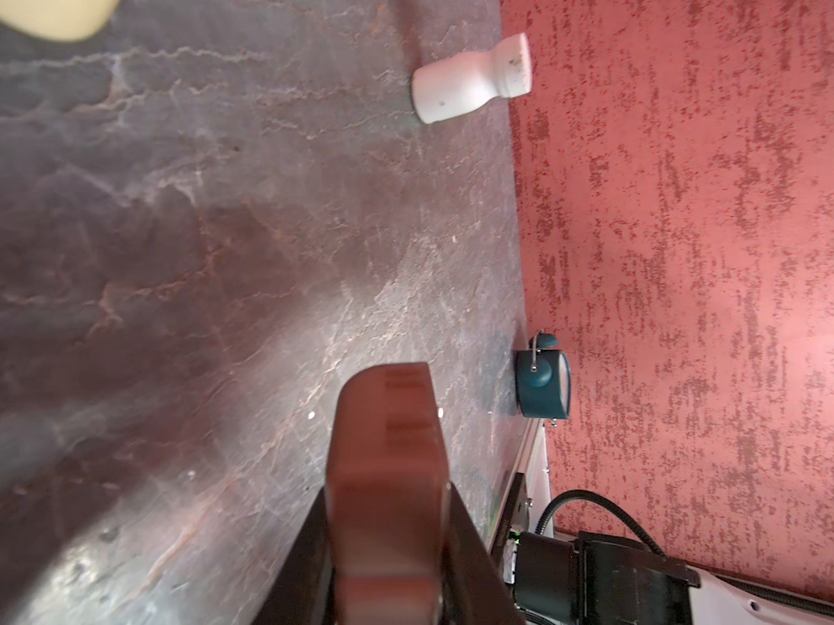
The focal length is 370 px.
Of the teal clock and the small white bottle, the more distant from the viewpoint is the teal clock.
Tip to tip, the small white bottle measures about 7.6 centimetres.
